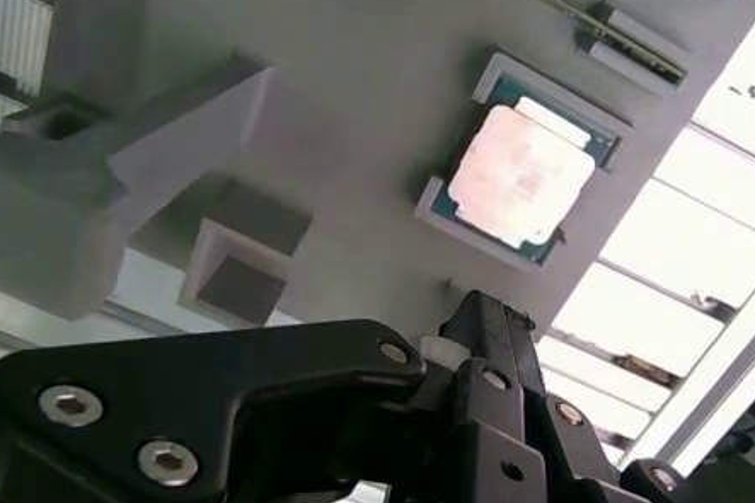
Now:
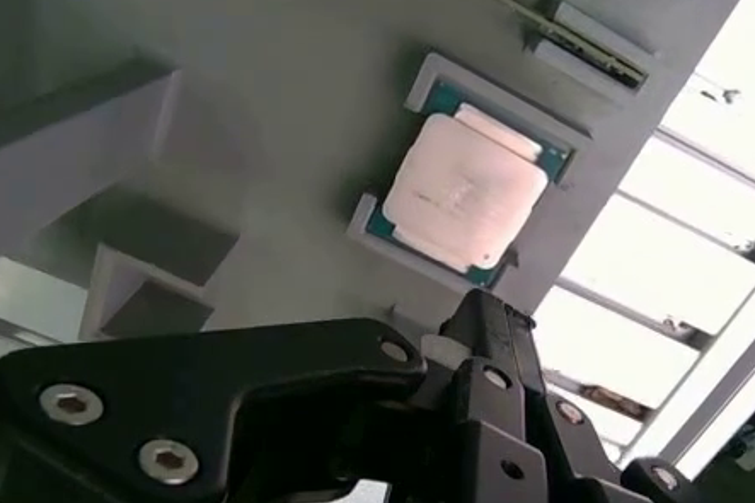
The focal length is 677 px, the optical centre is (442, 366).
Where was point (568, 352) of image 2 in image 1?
[604, 323]
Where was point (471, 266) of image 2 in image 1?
[524, 242]
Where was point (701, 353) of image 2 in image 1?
[724, 326]
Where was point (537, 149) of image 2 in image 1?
[586, 137]
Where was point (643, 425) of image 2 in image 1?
[671, 393]
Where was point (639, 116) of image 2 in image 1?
[676, 109]
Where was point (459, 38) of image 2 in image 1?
[519, 40]
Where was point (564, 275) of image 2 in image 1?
[603, 254]
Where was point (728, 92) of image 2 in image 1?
[753, 88]
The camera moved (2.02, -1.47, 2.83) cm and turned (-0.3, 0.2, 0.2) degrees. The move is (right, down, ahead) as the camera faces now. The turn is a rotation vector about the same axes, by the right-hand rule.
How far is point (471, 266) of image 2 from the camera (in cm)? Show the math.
In image 1: (524, 242)
Lens distortion: small
With the camera's turn undone = (524, 242) rotated by (0.3, -0.2, -0.2) degrees = (521, 238)
Shift in x = 521 − 471 = 50 px
Pixels from centre = 521 − 442 = 79 px
Depth = (focal length × move right − pixels from centre × move ahead) / shift = (677 × 2.02 − 79 × 2.83) / 50 = (1367.54 − 223.57) / 50 = 1143.97 / 50 = 22.9 cm
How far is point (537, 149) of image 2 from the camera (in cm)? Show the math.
In image 1: (586, 137)
Lens distortion: small
With the camera's turn undone = (586, 137) rotated by (0.3, -0.2, -0.2) degrees = (583, 133)
Shift in x = 583 − 537 = 46 px
Pixels from centre = 583 − 442 = 141 px
Depth = (focal length × move right − pixels from centre × move ahead) / shift = (677 × 2.02 − 141 × 2.83) / 46 = (1367.54 − 399.03) / 46 = 968.51 / 46 = 21.1 cm
